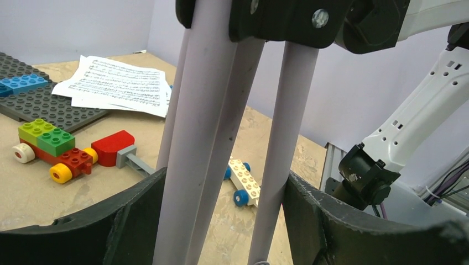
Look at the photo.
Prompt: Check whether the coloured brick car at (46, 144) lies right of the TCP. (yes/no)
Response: No.

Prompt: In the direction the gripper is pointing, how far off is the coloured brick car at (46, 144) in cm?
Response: 12.5 centimetres.

